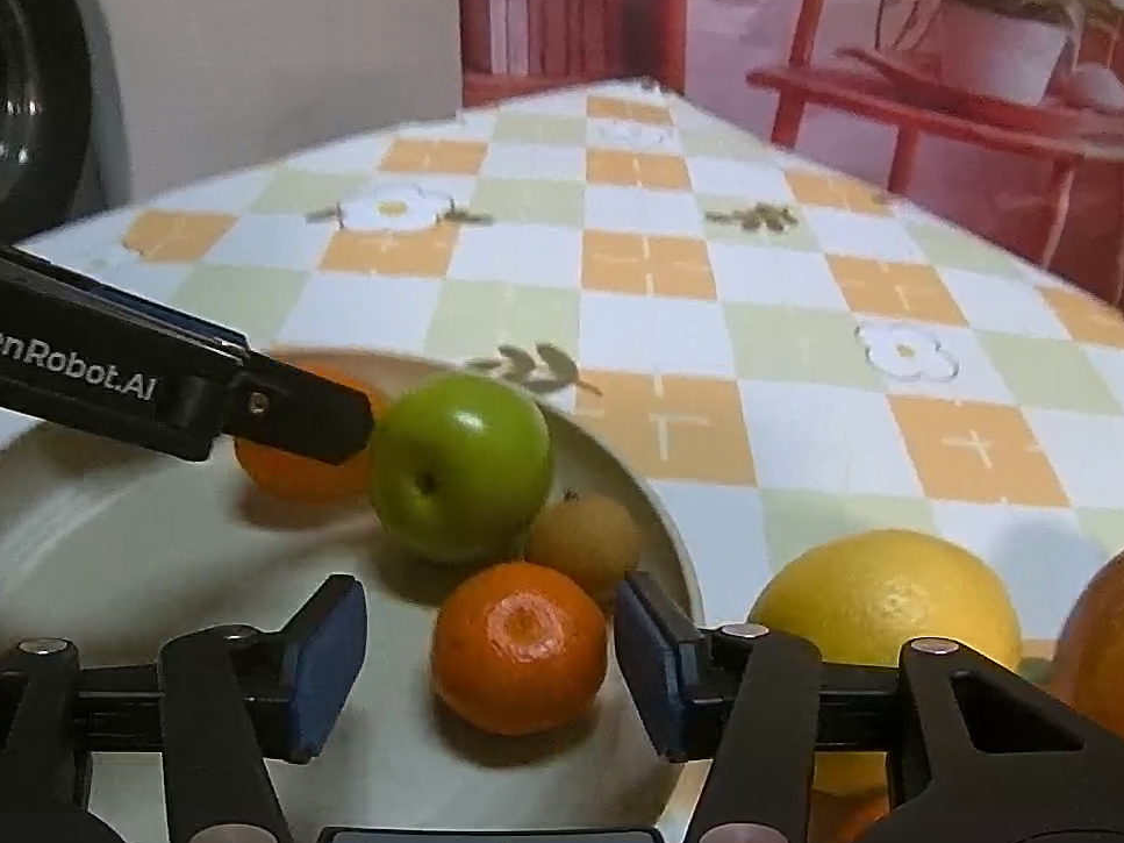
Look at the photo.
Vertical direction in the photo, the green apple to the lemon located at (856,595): down.
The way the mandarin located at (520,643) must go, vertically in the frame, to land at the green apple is up.
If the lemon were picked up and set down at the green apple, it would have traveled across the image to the left.
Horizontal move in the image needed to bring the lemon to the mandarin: left.
